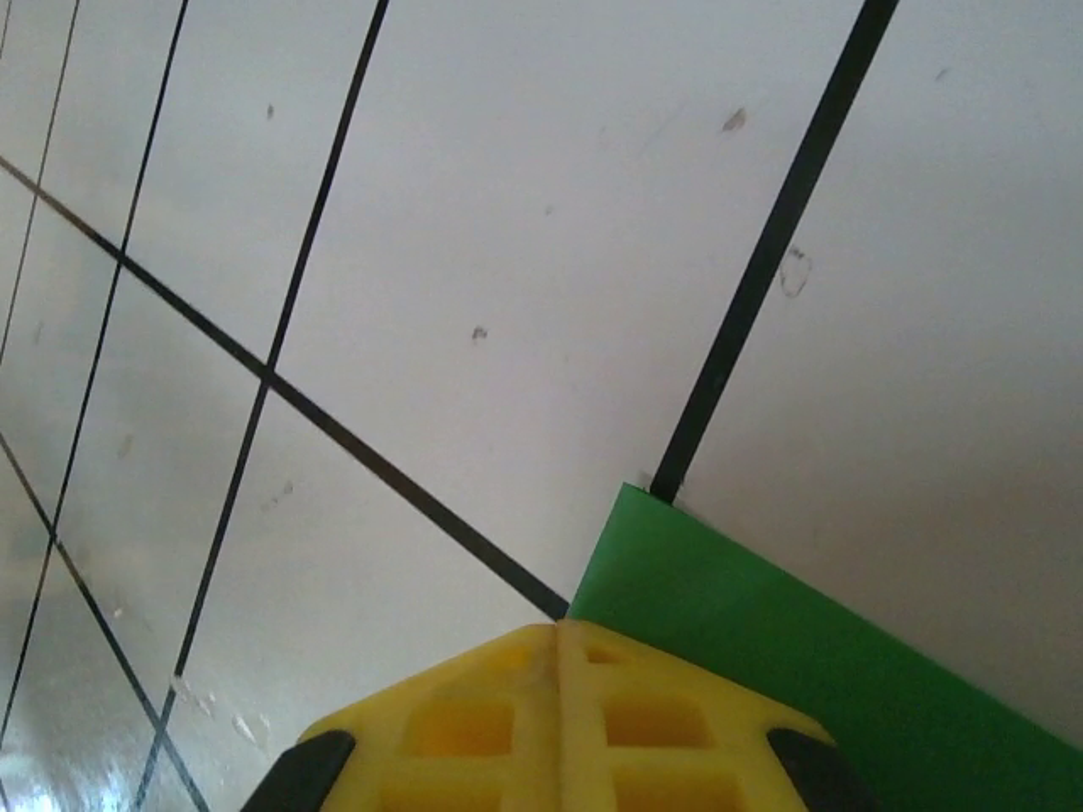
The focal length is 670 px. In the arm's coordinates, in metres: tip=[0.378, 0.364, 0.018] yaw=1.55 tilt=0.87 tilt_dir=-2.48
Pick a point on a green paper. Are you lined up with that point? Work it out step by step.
Green paper: at (934, 745)
Going straight down, the gripper lands at: (575, 654)
Gap right in the image ≈ 0.045 m
Gap up in the image ≈ -0.005 m
Image right, in the arm's axes = (cos(yaw), sin(yaw)) = (cos(1.55), sin(1.55)) = (0.021, 1.000)
Image up, in the arm's axes = (-sin(yaw), cos(yaw)) = (-1.000, 0.021)
Move = gap right · image right + gap up · image up = 0.045 · (0.021, 1.000) + (-0.005) · (-1.000, 0.021) = (0.006, 0.045) m
Goal = tip + move = (0.378, 0.364) + (0.006, 0.045) = (0.384, 0.409) m
Length of the move = √(0.006² + 0.045²) = 0.045 m
Lined up (within 0.02 m)? 0.045 ≥ 0.02, so no
